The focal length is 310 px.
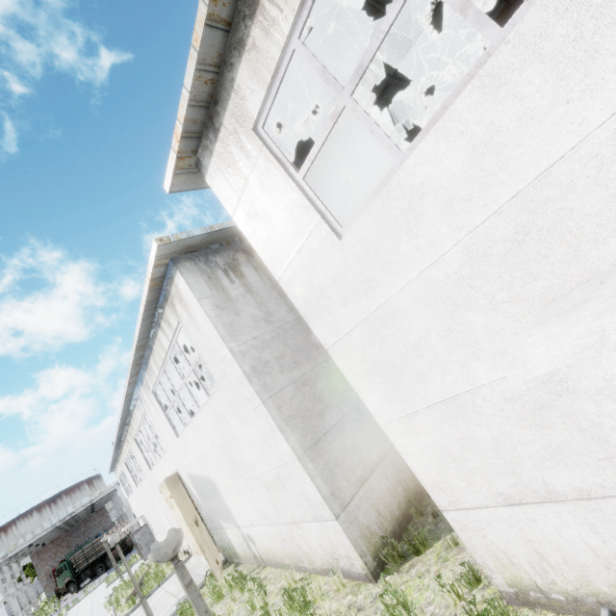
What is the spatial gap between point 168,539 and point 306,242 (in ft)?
11.8

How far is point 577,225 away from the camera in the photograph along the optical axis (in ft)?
7.86

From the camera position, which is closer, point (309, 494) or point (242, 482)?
point (309, 494)

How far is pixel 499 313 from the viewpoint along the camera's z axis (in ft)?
9.70

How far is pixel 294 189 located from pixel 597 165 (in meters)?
3.05

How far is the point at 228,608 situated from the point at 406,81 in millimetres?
14683

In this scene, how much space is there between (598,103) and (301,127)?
5692 millimetres

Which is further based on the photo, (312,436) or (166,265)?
(166,265)

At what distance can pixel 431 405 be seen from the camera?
149 inches

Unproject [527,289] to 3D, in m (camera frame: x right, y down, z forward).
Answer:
(1.96, -0.17, 2.74)

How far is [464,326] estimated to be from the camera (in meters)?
3.22

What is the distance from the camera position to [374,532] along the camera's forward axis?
6242 mm

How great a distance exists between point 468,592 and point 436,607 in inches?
21.0

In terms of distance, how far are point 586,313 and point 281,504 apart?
7638mm

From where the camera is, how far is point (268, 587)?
8.23 meters

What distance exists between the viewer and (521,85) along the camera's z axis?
2.37 m

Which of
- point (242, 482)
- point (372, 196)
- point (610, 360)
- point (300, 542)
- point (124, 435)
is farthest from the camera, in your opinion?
point (124, 435)

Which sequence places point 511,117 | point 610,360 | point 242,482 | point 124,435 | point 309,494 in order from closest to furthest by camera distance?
1. point 610,360
2. point 511,117
3. point 309,494
4. point 242,482
5. point 124,435

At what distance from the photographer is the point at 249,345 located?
715 cm

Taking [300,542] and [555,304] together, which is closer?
[555,304]

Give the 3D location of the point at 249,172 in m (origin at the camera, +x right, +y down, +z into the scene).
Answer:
(-0.88, -2.04, 4.65)

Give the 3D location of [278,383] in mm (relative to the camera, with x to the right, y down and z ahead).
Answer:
(-665, 1712, 6980)

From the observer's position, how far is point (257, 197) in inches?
185
